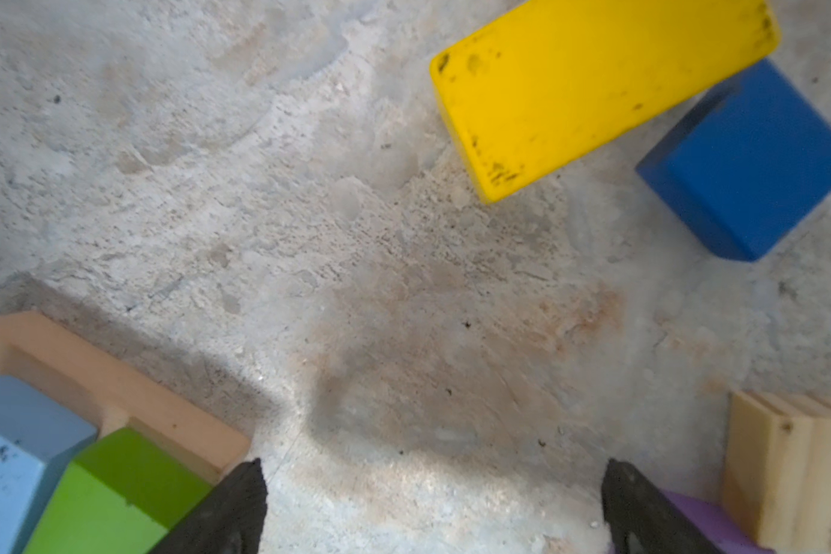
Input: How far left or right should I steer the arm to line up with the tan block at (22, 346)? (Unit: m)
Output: 0.107m left
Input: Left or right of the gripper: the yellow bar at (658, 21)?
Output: Right
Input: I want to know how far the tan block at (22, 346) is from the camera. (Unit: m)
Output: About 0.106m
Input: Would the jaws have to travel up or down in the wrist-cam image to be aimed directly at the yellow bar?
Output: Up
